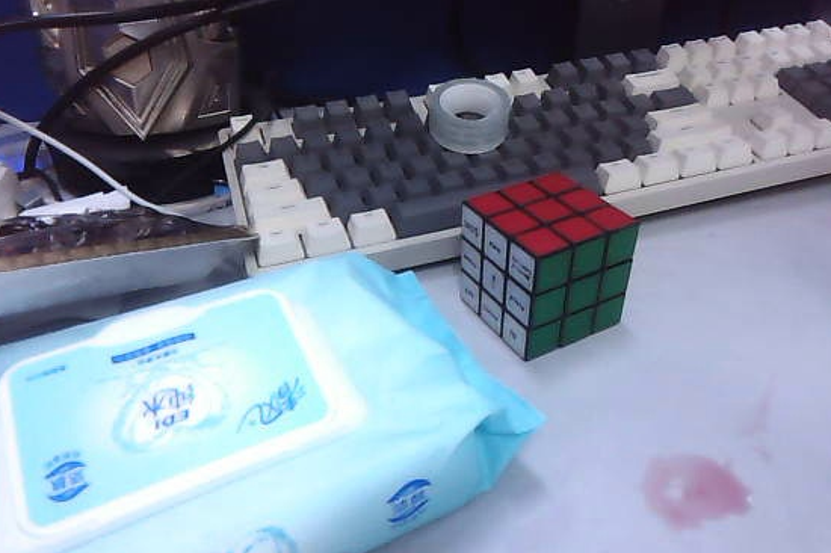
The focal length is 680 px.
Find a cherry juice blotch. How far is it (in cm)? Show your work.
Pixel: (697, 488)
Edge pixels: (645, 497), (742, 482)
Apparent span = √((742 - 645)² + (497 - 482)²) = 98 px
True span ≈ 3.7 cm
Depth = focal length × true span / apparent span = 680 × 3.7 / 98 = 25.7 cm
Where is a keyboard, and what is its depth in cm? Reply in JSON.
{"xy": [582, 138], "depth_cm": 39.8}
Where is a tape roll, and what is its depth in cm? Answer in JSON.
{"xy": [469, 117], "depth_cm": 41.1}
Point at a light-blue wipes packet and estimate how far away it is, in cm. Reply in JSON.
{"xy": [189, 440], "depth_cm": 20.6}
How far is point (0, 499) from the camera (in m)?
0.193
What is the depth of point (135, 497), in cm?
19.2
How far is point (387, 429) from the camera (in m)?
0.214
